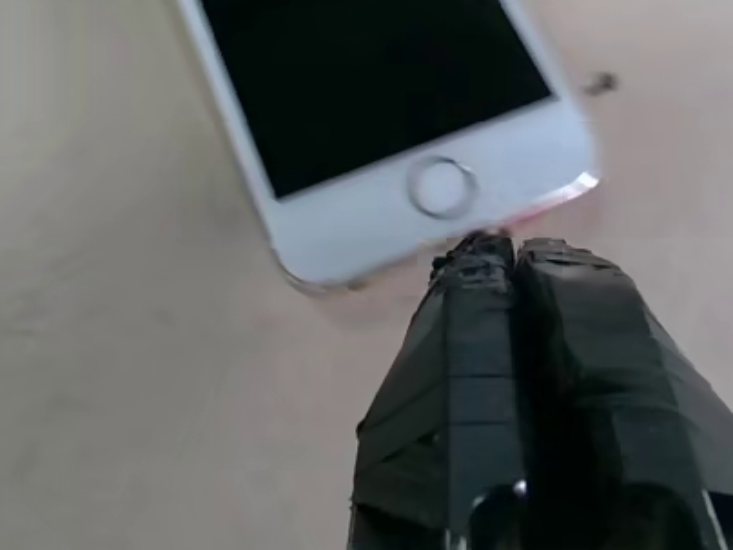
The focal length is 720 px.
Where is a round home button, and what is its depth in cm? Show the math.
Location: (443, 189)
Edges: (409, 187), (476, 187)
Span in the image = 476 − 409 = 67 px
Actual span ≈ 1.2 cm
Depth = focal length × actual span / span in the image = 720 × 1.2 / 67 = 12.9 cm
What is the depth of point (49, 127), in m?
0.125
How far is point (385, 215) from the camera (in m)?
0.126
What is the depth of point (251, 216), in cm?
12.4
